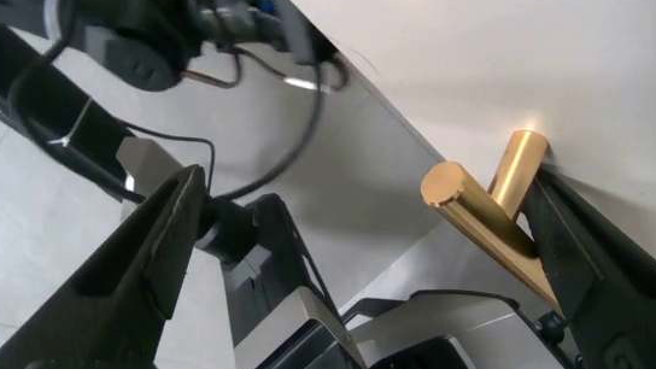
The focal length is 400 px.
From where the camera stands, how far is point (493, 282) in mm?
830

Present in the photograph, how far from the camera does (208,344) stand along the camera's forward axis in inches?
36.55

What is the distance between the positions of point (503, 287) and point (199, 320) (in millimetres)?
672

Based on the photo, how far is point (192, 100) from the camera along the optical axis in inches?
24.51

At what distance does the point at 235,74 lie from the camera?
1.935 feet

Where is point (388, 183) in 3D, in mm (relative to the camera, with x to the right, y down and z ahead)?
(122, -1, 786)

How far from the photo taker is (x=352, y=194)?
0.79 meters

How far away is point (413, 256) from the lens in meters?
0.96

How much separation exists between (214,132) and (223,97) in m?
0.07

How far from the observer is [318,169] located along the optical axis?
0.73 meters

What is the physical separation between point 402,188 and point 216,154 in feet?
1.21

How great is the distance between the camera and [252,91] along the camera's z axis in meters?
0.61

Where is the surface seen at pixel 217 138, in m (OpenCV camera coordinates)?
(-0.184, -0.077, 0.662)

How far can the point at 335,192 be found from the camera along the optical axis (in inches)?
30.70

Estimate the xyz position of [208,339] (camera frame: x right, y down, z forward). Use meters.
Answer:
(-0.283, 0.367, 0.927)
